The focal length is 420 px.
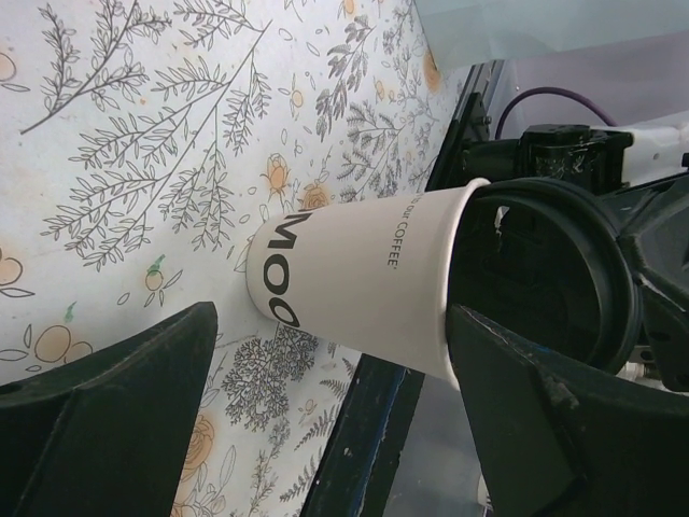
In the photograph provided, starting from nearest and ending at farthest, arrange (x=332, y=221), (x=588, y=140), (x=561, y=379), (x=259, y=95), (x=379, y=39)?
(x=561, y=379) → (x=332, y=221) → (x=259, y=95) → (x=379, y=39) → (x=588, y=140)

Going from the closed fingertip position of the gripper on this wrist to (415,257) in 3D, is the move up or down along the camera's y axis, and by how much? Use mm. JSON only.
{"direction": "up", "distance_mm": 19}

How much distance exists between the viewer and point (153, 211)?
0.17 meters

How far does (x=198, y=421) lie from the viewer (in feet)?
0.66

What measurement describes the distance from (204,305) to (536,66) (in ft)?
2.25

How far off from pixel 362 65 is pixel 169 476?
0.902 feet

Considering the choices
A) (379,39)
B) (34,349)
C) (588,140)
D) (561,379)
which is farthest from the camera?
(588,140)

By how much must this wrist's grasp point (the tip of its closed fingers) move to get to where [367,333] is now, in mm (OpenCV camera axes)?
(13, 9, 12)

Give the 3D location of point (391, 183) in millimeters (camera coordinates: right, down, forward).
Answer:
(45, -64, 342)

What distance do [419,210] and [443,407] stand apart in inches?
15.54

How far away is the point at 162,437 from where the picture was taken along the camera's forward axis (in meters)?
0.10

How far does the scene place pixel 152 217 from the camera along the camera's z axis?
173mm

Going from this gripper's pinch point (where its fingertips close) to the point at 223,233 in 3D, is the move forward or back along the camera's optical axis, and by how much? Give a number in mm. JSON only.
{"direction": "forward", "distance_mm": 55}

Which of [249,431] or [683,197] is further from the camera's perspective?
[249,431]

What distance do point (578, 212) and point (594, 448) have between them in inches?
3.78

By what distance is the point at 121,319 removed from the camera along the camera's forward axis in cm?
16.5

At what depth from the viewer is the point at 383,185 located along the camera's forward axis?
0.33 m

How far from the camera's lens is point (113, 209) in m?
0.16

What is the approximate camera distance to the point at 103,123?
15.5cm

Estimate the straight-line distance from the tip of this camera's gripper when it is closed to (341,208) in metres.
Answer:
0.06

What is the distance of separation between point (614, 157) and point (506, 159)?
0.302ft

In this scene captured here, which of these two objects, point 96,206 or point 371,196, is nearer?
point 96,206

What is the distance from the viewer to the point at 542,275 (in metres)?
0.15

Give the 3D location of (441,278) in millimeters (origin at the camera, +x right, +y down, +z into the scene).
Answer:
(34, 5, 135)

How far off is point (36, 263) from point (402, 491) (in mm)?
383

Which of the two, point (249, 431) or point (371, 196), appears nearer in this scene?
point (249, 431)

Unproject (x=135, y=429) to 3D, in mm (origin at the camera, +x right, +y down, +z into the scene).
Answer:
(-44, 36, 91)
